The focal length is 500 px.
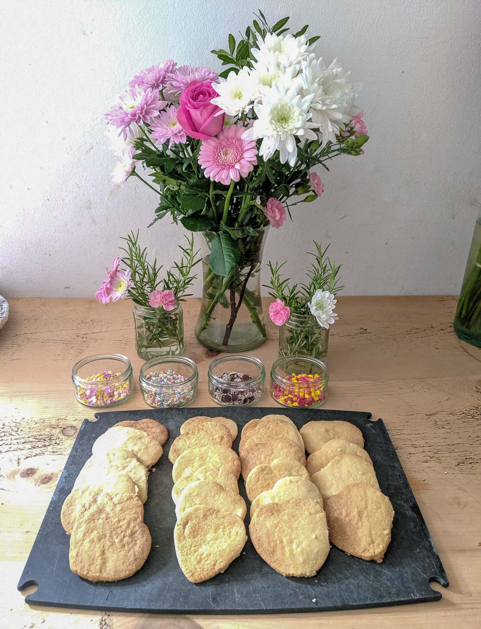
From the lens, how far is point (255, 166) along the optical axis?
3.06 ft

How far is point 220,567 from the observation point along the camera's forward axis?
686 mm

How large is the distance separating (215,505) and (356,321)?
0.72 metres

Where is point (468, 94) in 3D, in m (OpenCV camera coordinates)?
(0.55, -0.53, 1.20)

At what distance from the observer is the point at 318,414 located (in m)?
0.98

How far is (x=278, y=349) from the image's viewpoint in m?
1.17

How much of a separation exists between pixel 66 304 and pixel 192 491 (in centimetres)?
78

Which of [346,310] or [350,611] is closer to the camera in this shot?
[350,611]

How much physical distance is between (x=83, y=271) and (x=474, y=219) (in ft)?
3.48

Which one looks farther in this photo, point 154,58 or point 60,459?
point 154,58

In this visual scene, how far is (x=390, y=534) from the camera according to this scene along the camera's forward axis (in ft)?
2.42

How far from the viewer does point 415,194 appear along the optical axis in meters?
1.30

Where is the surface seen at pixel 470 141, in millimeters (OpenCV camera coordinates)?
(574, -432, 1253)

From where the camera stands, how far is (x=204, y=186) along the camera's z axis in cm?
94

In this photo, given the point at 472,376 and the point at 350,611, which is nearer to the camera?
the point at 350,611

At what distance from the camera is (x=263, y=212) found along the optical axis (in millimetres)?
971

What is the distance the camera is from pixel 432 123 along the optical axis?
4.03 ft

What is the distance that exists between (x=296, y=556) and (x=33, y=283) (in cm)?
102

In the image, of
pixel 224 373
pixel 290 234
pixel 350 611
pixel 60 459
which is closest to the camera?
pixel 350 611

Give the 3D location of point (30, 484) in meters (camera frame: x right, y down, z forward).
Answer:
(-0.35, 0.28, 0.83)

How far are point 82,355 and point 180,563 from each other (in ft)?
1.97

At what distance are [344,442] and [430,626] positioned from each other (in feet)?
0.97

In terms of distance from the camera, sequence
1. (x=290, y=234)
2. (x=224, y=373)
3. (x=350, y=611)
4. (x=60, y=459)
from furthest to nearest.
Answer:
1. (x=290, y=234)
2. (x=224, y=373)
3. (x=60, y=459)
4. (x=350, y=611)
